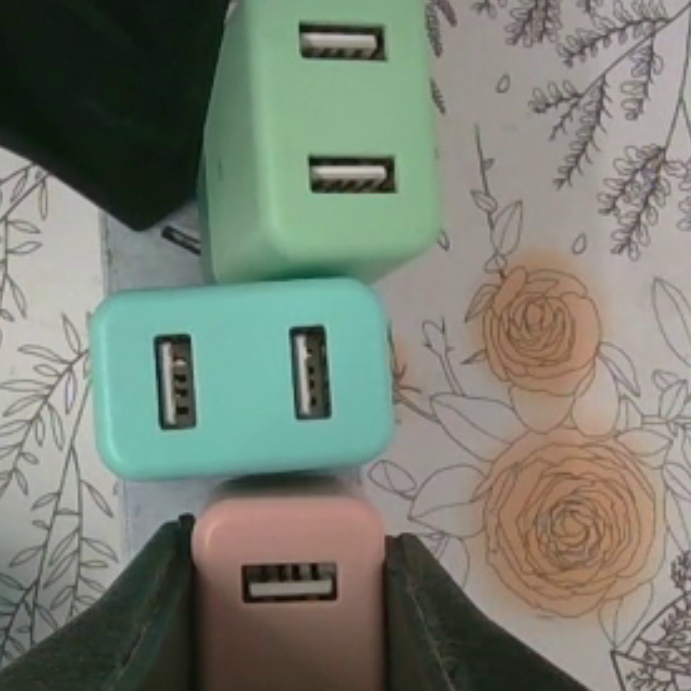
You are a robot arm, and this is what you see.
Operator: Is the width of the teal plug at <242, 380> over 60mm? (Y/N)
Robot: N
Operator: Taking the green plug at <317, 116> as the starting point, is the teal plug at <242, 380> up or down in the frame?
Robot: down
